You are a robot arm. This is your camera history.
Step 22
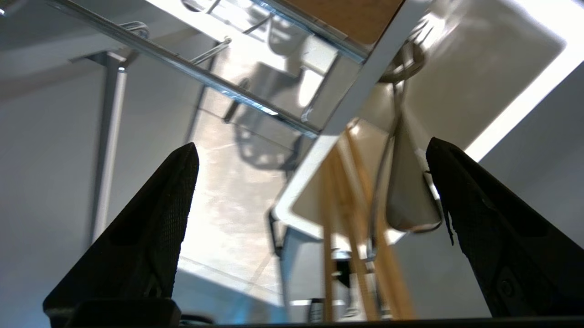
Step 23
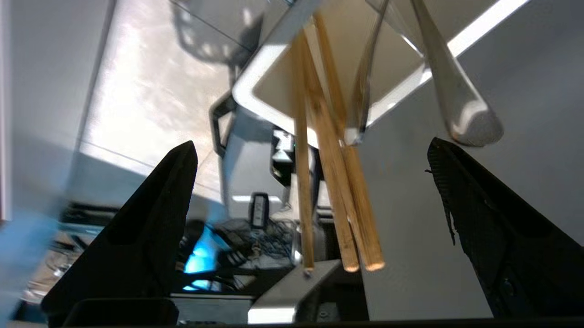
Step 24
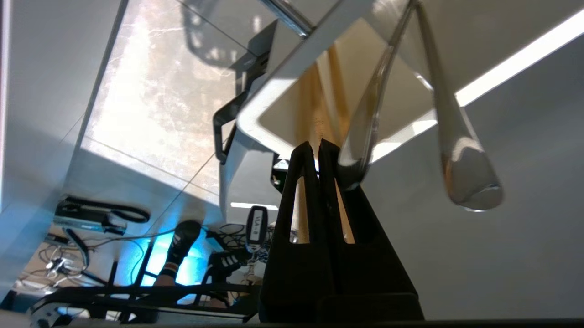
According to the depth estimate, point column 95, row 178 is 46.4 inches from the camera.
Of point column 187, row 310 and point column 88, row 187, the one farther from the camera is point column 88, row 187.
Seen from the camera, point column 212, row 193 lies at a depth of 48.2 inches.
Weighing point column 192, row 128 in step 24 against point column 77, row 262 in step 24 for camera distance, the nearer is point column 192, row 128 in step 24.
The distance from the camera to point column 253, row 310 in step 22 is 49.9 inches.
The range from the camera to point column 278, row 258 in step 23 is 60.1 inches.
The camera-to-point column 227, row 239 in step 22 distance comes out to 41.3 inches.
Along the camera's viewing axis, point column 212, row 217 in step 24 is 54.1 inches out.
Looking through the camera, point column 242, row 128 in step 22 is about 31.9 inches away.
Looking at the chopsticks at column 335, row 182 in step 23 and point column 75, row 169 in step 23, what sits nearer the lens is the chopsticks at column 335, row 182 in step 23.
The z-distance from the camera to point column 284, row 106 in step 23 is 7.1 inches.
